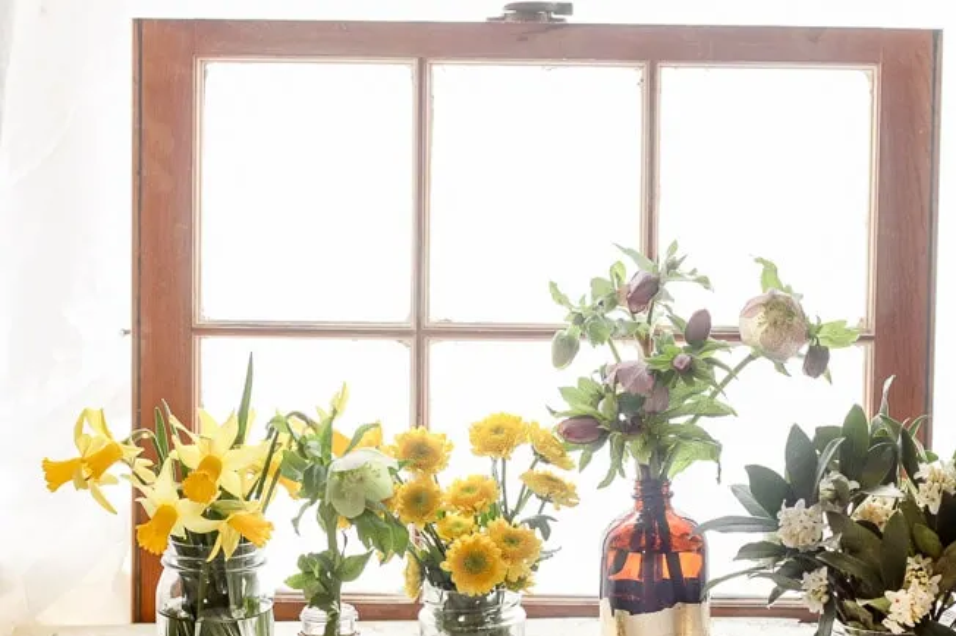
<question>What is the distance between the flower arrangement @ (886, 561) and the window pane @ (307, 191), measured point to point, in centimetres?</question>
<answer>~64.9 centimetres.</answer>
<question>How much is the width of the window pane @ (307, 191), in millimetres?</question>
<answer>~176 millimetres.</answer>
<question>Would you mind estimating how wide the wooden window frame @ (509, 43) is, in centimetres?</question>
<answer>~65.5 centimetres.</answer>
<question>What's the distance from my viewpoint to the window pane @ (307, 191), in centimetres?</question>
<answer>~162.4 centimetres.</answer>
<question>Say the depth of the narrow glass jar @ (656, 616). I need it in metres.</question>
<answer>~1.299 metres.</answer>
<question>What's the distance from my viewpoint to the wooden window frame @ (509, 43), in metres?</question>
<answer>~1.561 metres.</answer>
